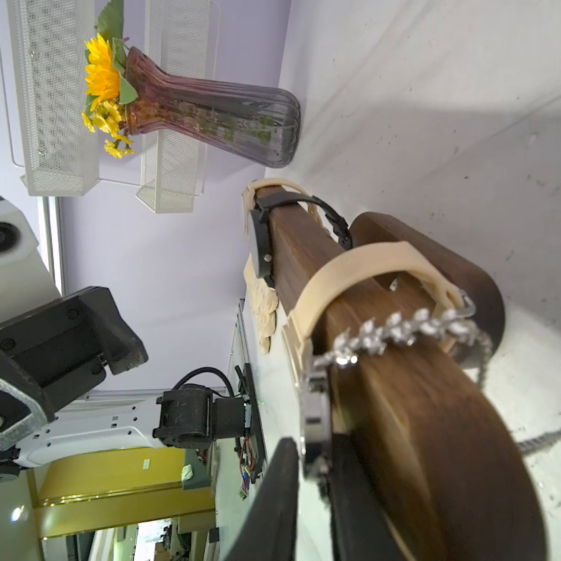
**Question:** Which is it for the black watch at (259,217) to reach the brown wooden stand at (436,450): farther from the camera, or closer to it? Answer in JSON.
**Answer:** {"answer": "closer"}

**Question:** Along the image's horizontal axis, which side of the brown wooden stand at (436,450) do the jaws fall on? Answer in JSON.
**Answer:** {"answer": "left"}

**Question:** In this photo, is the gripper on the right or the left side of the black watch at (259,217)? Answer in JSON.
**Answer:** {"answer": "right"}

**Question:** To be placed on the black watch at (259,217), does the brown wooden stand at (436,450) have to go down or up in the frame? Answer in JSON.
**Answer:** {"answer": "up"}

